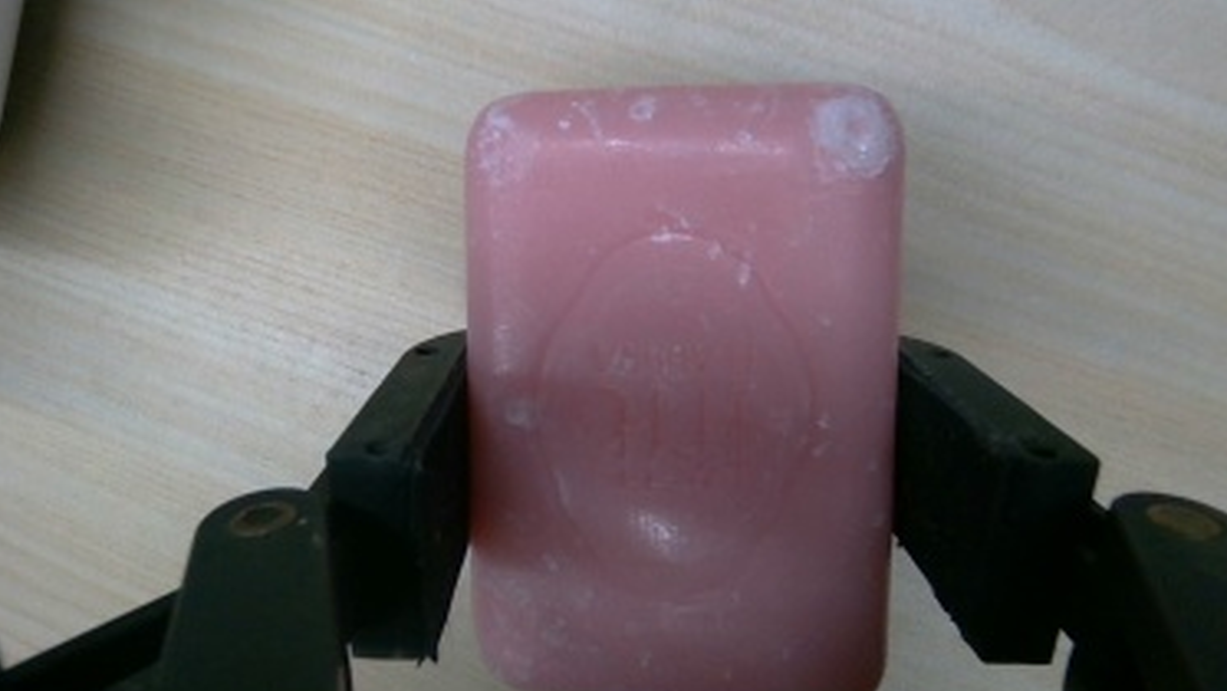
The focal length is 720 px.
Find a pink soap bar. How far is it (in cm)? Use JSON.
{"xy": [682, 396], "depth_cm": 8.0}
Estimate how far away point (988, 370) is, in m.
0.127
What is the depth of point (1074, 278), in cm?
12.2
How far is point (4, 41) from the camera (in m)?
0.135
